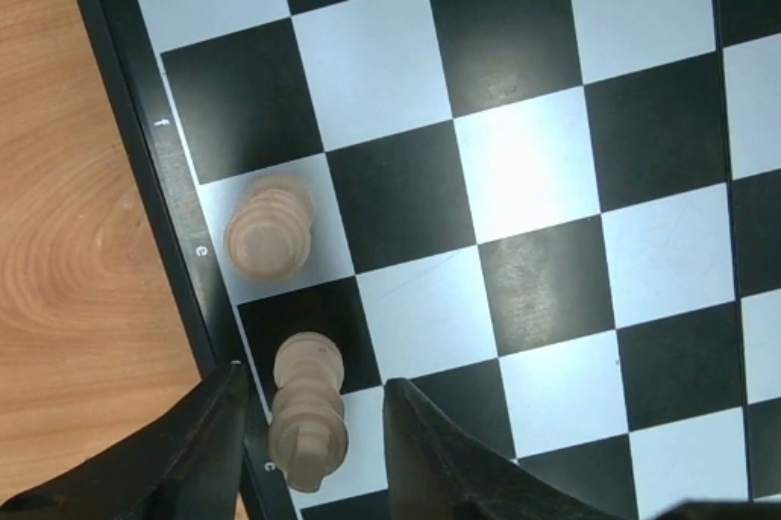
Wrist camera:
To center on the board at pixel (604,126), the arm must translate right.
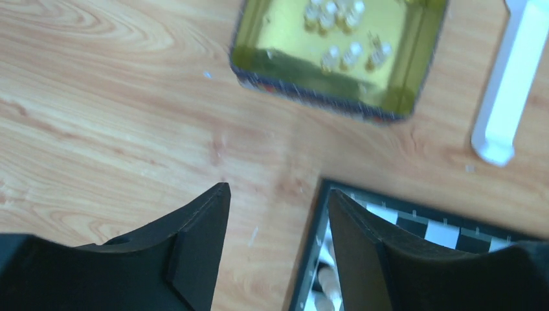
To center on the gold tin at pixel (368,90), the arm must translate right.
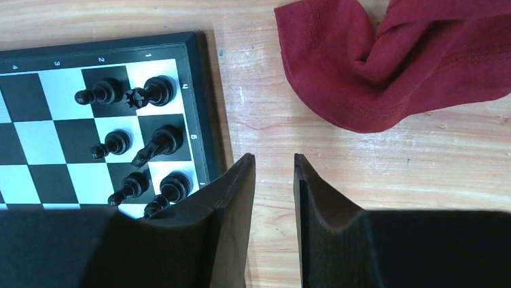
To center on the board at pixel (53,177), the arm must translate left.
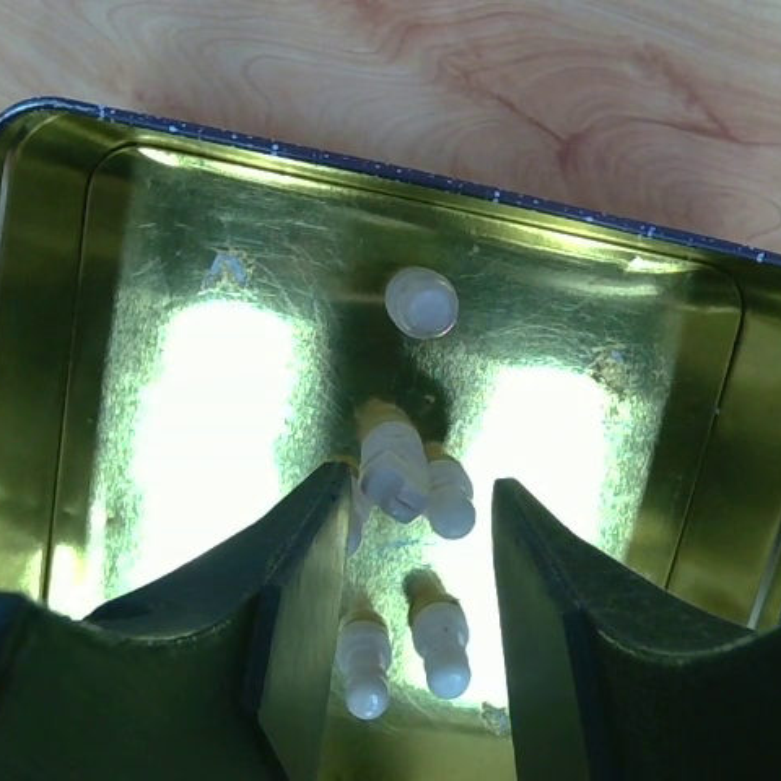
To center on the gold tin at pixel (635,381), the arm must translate right.
